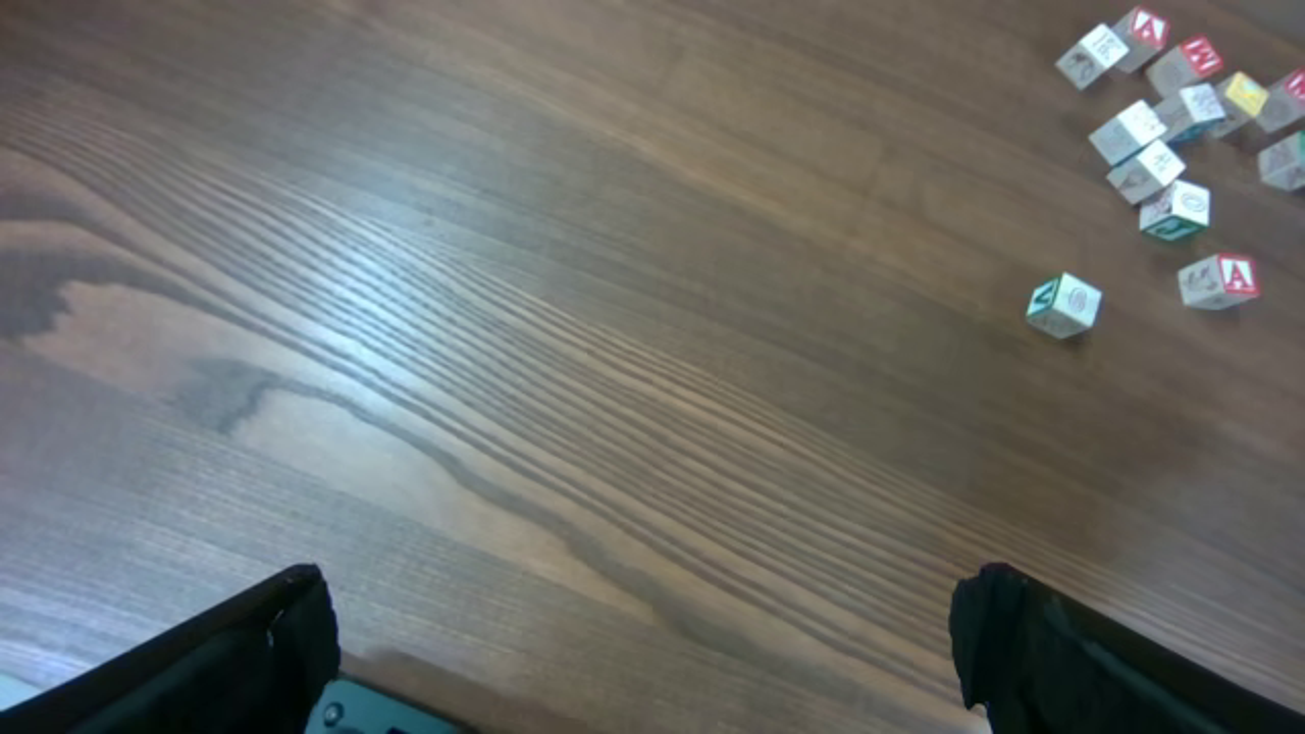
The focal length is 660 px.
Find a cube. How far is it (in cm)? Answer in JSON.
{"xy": [1216, 282], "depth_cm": 46.6}
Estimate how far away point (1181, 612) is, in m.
0.429
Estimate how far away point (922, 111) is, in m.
0.498
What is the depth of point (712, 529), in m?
0.397
